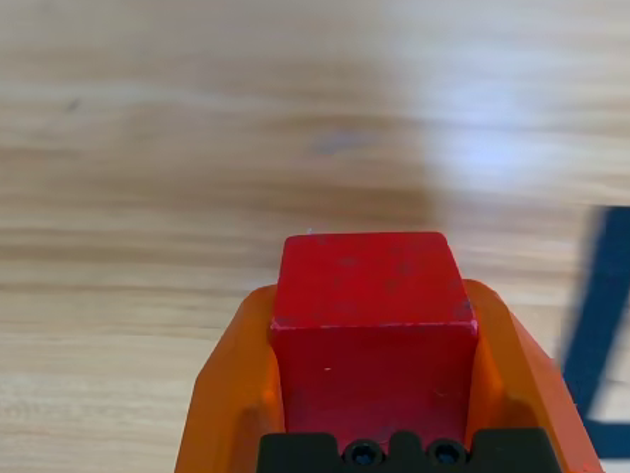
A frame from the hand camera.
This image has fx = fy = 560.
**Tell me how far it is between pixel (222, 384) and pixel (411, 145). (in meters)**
0.086 meters

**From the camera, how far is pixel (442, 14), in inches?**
5.5 inches

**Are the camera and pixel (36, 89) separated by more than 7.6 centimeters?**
yes

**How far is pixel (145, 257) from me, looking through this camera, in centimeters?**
17.0 centimeters

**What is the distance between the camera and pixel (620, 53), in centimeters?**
14.2 centimeters

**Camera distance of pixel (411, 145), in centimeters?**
15.4 centimeters

